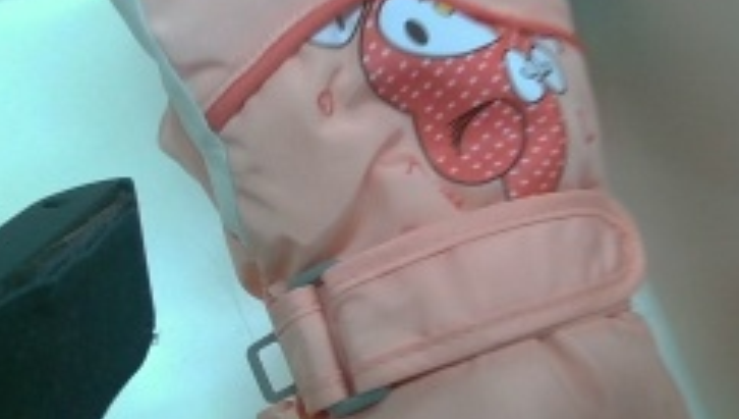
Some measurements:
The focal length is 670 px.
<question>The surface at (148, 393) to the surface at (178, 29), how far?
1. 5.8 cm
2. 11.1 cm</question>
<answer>2</answer>
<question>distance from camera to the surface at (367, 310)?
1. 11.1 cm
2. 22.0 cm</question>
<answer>1</answer>
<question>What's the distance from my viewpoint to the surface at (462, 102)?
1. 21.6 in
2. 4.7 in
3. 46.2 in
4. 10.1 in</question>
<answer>2</answer>
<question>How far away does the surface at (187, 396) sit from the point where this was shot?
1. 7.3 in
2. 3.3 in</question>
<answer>1</answer>
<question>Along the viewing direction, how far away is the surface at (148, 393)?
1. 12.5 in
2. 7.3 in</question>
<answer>2</answer>
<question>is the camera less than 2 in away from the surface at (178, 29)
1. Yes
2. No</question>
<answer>2</answer>
